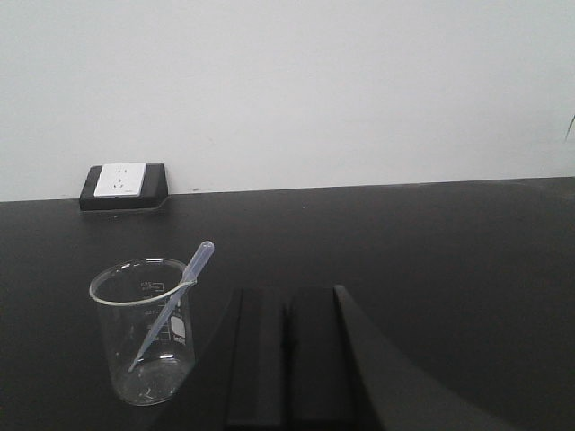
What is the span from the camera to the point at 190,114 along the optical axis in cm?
87.0

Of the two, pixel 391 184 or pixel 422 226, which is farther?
pixel 391 184

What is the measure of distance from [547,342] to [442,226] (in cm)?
29.0

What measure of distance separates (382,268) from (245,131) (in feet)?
1.479

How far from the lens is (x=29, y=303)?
49.5 cm

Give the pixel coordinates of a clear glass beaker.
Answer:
(147,359)

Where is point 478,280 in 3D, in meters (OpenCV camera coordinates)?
(0.220, 0.091, 0.512)

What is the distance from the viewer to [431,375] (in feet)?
1.180

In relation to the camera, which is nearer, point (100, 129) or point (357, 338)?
point (357, 338)

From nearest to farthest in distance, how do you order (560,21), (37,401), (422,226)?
(37,401) → (422,226) → (560,21)

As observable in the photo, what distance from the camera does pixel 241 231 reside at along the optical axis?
0.692m

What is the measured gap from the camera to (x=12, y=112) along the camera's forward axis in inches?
33.96

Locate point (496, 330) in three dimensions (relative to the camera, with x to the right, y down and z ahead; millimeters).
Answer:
(196, 121, 419)

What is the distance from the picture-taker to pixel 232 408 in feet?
0.238

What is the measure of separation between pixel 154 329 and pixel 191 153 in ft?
1.976

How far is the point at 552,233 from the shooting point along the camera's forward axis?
635 mm

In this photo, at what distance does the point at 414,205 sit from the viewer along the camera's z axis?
0.775 m

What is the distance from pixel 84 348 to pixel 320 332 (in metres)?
0.385

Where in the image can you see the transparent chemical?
(175, 293)

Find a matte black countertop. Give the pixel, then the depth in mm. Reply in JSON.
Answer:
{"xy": [405, 242], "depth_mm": 621}
